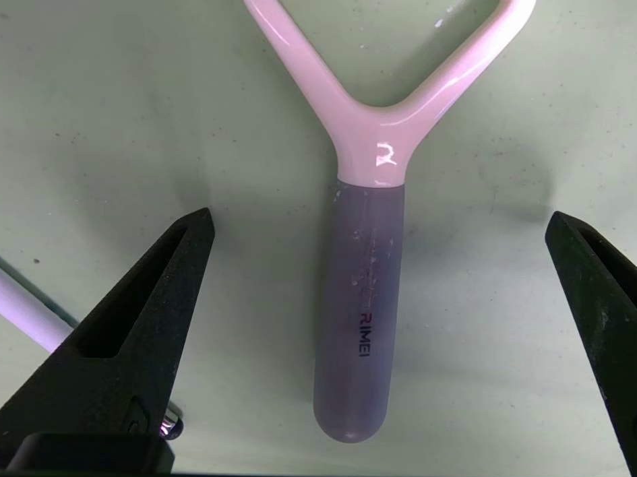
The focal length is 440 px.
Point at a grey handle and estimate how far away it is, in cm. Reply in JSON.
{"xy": [365, 248], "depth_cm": 12.6}
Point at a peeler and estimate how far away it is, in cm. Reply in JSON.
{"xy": [377, 133], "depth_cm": 11.6}
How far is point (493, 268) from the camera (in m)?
0.145
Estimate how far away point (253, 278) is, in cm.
14.7
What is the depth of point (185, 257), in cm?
10.0
